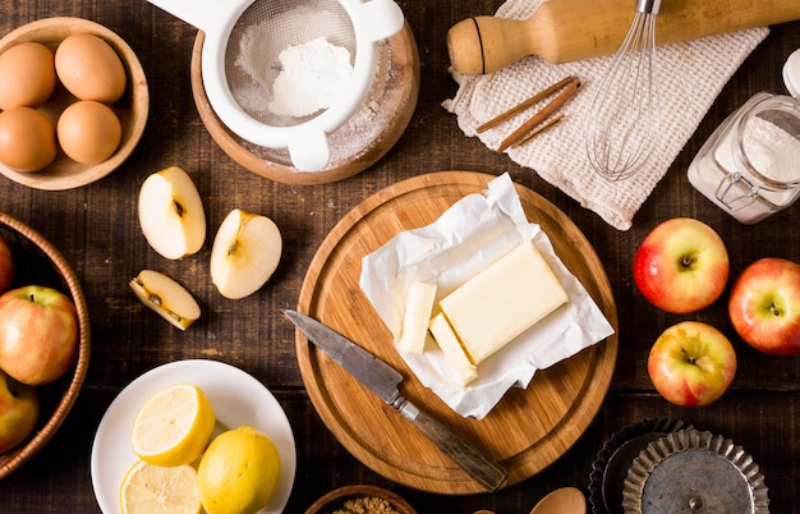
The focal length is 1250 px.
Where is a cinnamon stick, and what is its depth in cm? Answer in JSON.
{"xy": [524, 105], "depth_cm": 97.3}
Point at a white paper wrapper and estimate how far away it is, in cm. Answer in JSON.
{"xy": [453, 269], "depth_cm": 95.8}
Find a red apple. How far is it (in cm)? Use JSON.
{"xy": [681, 266], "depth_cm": 95.0}
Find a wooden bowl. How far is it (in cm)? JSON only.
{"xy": [341, 138], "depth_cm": 95.7}
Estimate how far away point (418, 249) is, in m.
0.952
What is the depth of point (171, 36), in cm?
99.5
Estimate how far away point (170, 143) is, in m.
0.996
